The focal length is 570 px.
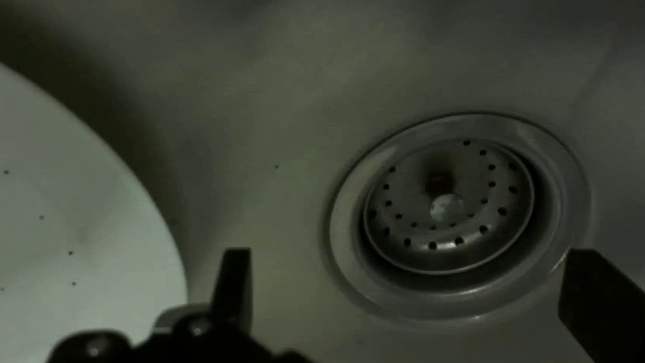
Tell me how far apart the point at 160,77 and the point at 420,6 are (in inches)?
3.74

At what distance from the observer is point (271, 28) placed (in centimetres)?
20.1

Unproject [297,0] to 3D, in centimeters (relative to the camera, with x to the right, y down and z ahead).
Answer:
(-0.9, -6.1, 19.6)

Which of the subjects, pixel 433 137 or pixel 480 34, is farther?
pixel 433 137

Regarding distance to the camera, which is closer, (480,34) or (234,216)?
(480,34)

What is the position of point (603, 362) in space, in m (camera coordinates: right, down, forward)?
(0.067, 0.044, 0.140)

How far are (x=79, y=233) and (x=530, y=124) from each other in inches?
7.28

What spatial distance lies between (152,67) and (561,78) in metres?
0.150

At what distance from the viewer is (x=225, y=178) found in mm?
234

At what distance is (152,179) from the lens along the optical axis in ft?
0.762

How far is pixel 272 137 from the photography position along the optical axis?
0.739 ft

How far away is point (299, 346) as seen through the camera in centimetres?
29.5

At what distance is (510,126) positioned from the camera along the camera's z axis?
0.230 metres

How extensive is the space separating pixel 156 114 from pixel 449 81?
0.362 ft

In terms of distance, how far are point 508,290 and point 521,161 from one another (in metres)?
0.071

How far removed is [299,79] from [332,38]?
1.9 cm

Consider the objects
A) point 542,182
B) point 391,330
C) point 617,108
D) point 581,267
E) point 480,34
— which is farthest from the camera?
point 391,330

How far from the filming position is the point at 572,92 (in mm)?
223

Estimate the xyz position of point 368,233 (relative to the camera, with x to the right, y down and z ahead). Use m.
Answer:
(0.021, 0.024, 0.263)

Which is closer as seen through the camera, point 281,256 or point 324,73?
point 324,73

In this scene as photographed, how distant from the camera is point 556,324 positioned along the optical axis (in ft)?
0.971

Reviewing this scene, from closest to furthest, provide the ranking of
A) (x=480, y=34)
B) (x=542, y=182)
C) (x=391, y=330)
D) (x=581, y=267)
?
(x=581, y=267) → (x=480, y=34) → (x=542, y=182) → (x=391, y=330)

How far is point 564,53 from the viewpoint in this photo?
213mm
